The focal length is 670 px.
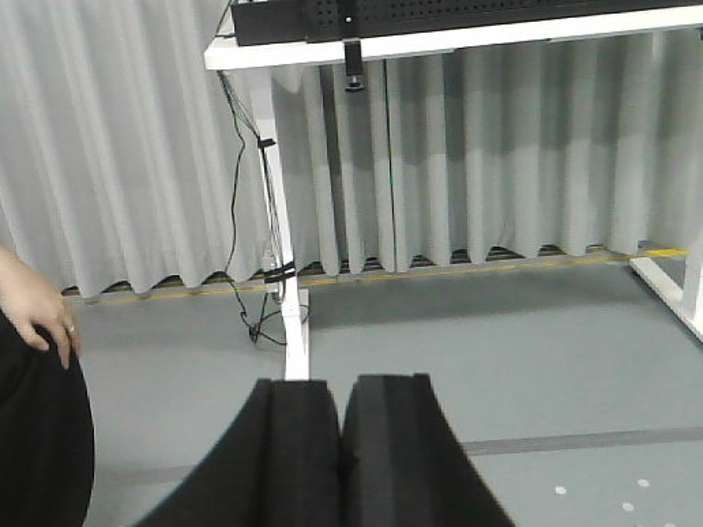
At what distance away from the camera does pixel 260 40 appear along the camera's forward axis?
1177 millimetres

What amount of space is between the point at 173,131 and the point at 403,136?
66.3cm

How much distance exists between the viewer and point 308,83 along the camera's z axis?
1.859 m

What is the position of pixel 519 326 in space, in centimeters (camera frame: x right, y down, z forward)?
(45.6, 16.9, 183.0)

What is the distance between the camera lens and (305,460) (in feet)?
0.316

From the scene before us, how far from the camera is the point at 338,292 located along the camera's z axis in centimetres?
207.5

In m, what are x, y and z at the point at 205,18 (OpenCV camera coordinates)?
(-0.393, -0.660, 1.793)

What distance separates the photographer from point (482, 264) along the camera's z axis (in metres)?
2.117

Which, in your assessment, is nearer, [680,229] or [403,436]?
[403,436]

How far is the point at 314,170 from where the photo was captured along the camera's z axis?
1.972 meters

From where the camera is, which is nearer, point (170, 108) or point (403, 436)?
point (403, 436)

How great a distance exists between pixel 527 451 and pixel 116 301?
1346mm

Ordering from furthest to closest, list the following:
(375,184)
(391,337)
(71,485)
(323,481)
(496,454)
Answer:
(375,184) → (391,337) → (496,454) → (71,485) → (323,481)

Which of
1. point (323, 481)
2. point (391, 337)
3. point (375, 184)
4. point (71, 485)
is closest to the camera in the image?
point (323, 481)

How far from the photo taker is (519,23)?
3.767 ft

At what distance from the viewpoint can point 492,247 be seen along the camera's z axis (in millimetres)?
2146

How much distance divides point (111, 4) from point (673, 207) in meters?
1.755

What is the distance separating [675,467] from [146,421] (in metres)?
1.141

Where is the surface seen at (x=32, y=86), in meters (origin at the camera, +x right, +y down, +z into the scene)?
(-0.875, -0.486, 1.829)

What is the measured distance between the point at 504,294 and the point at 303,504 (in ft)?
6.417

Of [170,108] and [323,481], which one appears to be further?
[170,108]

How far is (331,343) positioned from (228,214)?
522 millimetres

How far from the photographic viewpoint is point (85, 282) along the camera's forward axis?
6.846ft
